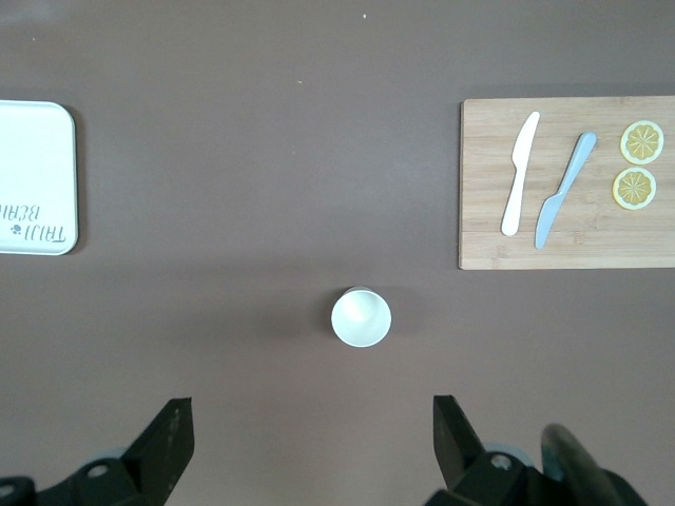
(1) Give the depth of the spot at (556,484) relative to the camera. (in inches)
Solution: 4.0 in
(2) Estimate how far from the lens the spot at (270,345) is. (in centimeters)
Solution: 62.3 cm
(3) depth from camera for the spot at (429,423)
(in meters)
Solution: 0.633 m
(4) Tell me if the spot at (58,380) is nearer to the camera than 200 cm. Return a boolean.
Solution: True
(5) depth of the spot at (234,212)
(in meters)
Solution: 0.601 m
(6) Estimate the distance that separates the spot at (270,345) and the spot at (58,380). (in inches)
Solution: 13.5 in
